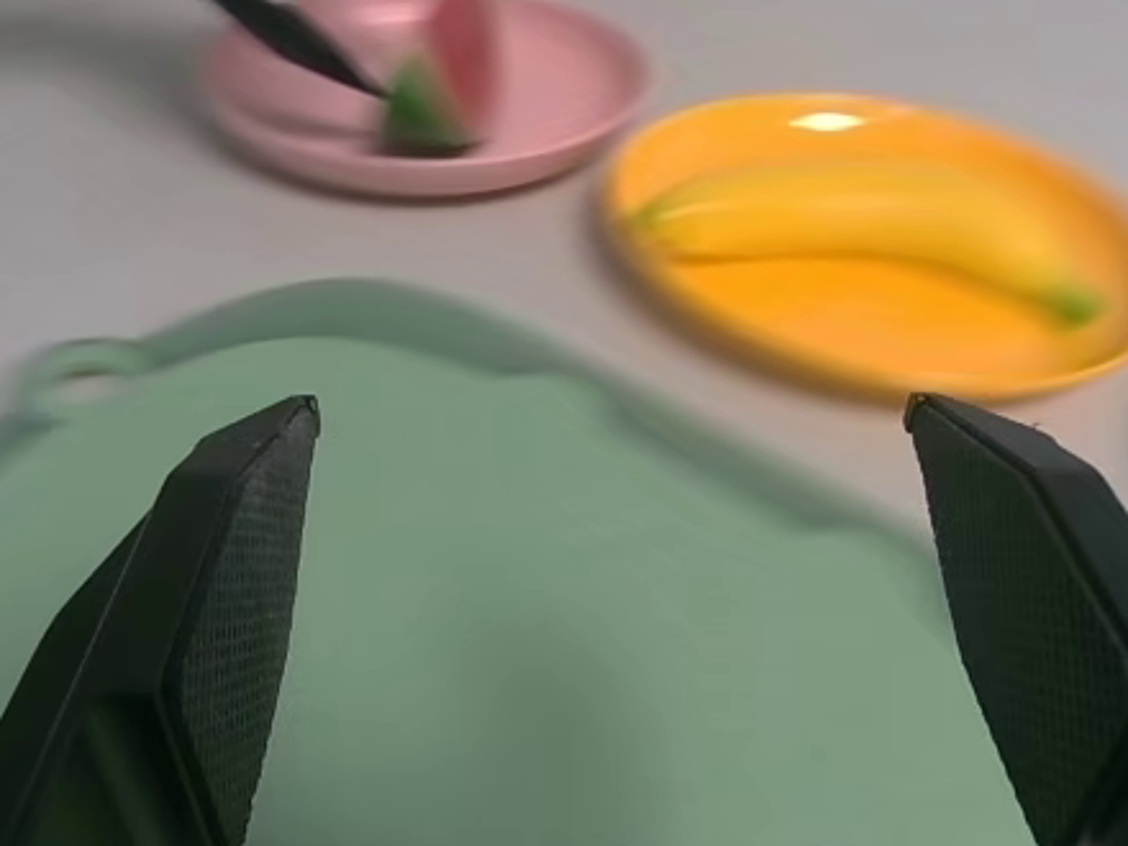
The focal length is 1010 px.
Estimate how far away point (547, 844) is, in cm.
18.8
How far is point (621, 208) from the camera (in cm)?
33.5
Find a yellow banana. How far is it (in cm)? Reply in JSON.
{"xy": [949, 219], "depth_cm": 33.2}
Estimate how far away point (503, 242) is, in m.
0.351
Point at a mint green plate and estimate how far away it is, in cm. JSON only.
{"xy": [590, 634], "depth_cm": 22.5}
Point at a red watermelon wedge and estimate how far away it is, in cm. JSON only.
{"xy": [444, 91], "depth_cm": 38.3}
